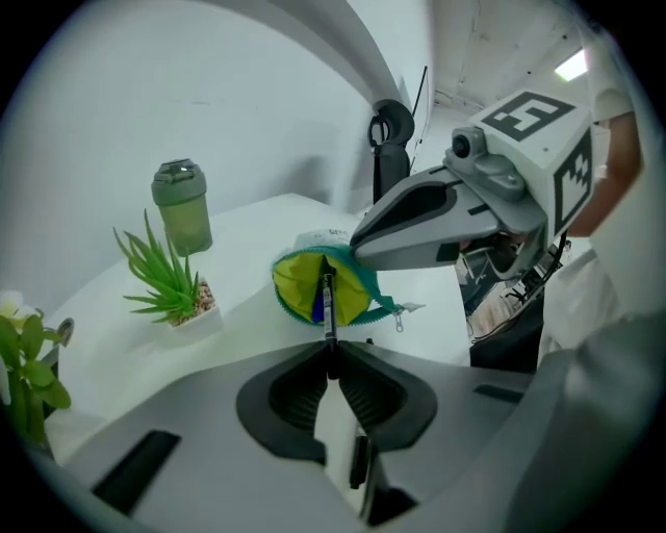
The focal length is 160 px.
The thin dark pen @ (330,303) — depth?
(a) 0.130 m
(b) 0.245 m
a
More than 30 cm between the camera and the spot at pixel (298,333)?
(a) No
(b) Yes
a
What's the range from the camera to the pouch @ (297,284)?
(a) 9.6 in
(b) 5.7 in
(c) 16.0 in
b
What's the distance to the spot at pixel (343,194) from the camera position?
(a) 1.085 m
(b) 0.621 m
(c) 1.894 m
a
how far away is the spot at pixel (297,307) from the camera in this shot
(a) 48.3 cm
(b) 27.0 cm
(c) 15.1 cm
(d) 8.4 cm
c
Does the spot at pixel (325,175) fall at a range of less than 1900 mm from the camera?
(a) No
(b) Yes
b
